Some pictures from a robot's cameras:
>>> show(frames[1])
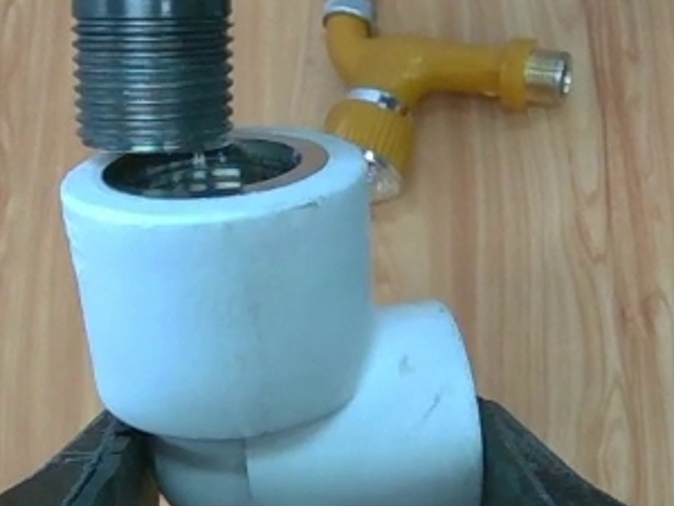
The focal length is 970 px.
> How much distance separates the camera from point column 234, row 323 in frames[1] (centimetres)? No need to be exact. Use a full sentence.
Point column 234, row 323 in frames[1] sits 11 cm from the camera.
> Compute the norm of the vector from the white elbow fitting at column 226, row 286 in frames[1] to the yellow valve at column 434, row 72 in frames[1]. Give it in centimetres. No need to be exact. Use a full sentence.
The distance from the white elbow fitting at column 226, row 286 in frames[1] to the yellow valve at column 434, row 72 in frames[1] is 30 cm.
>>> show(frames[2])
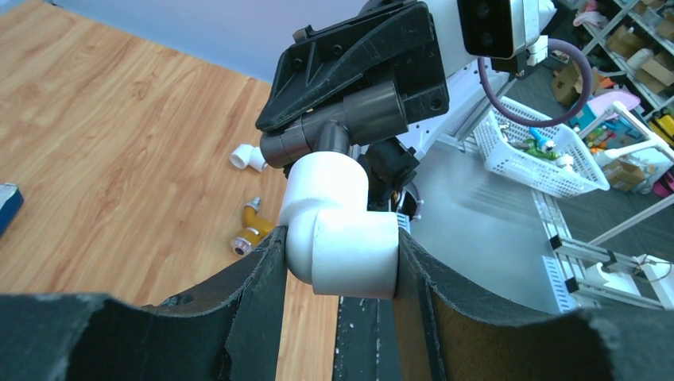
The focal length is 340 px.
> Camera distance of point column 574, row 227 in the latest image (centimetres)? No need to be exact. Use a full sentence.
In camera coordinates, point column 574, row 227 in the latest image has a depth of 238 cm.
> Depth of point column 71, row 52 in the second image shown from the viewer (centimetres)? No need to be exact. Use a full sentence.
Point column 71, row 52 in the second image shown has a depth from the camera of 64 cm.
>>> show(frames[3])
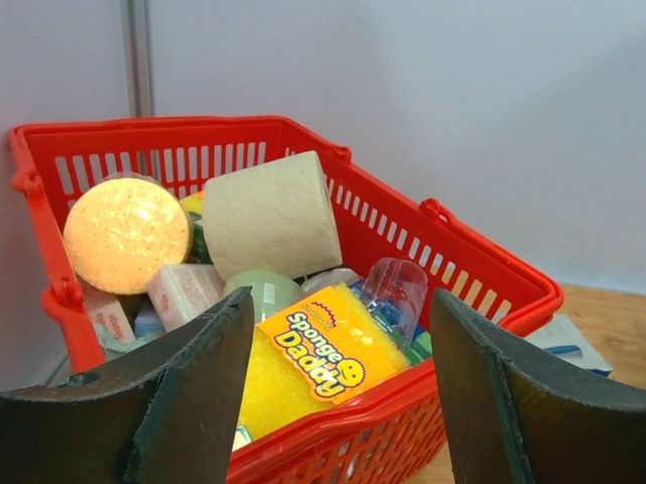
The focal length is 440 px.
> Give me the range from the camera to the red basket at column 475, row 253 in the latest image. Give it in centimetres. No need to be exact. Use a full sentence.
Judging by eye, the red basket at column 475, row 253 in the latest image is 37 cm from the camera.
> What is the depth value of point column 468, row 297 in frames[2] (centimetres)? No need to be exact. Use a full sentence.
Relative to the camera, point column 468, row 297 in frames[2] sits at a depth of 8 cm.
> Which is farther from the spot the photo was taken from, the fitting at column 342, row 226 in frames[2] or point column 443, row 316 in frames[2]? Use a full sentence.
In terms of distance to the camera, between the fitting at column 342, row 226 in frames[2] and point column 443, row 316 in frames[2] the larger belongs to the fitting at column 342, row 226 in frames[2].
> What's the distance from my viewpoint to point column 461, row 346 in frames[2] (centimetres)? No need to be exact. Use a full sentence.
Point column 461, row 346 in frames[2] appears at a camera distance of 6 cm.
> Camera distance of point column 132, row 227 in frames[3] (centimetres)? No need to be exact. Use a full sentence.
The distance between the camera and point column 132, row 227 in frames[3] comes out to 40 cm.
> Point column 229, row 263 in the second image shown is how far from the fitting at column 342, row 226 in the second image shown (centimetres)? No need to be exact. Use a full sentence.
The distance of the fitting at column 342, row 226 in the second image shown from point column 229, row 263 in the second image shown is about 43 cm.
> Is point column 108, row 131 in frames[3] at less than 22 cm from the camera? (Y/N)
N
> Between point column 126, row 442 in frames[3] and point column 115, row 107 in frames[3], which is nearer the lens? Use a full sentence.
Comparing point column 115, row 107 in frames[3] with point column 126, row 442 in frames[3], the nearer to the camera is point column 126, row 442 in frames[3].
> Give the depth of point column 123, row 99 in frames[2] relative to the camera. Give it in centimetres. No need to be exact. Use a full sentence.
The depth at point column 123, row 99 in frames[2] is 61 cm.
